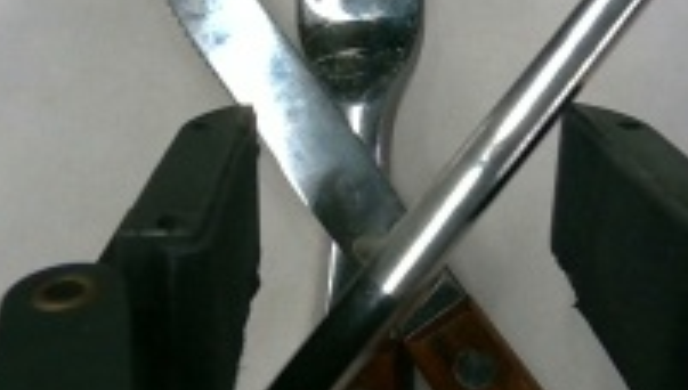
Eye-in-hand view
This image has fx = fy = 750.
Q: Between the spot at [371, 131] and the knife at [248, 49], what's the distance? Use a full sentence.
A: Measured in 3D, the distance from the spot at [371, 131] to the knife at [248, 49] is 2.7 cm.
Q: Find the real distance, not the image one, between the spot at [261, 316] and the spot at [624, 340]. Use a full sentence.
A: A string stretched from the spot at [261, 316] to the spot at [624, 340] would measure 7.0 cm.
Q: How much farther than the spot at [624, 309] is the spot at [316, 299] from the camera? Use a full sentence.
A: Relative to the spot at [624, 309], the spot at [316, 299] is further back by 5.3 cm.
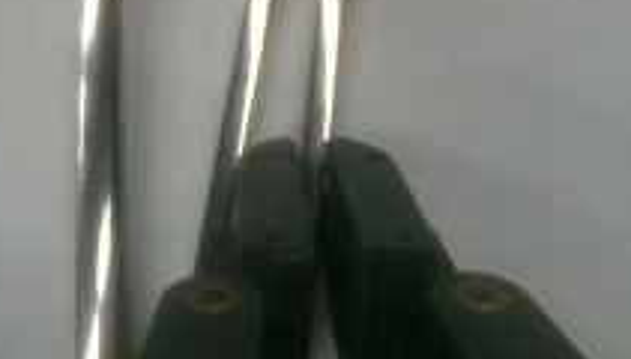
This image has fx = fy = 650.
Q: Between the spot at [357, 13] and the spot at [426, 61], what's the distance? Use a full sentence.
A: Measured in 3D, the distance from the spot at [357, 13] to the spot at [426, 61] is 1.5 cm.
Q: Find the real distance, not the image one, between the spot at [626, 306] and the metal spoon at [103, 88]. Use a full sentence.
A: A string stretched from the spot at [626, 306] to the metal spoon at [103, 88] would measure 9.7 cm.
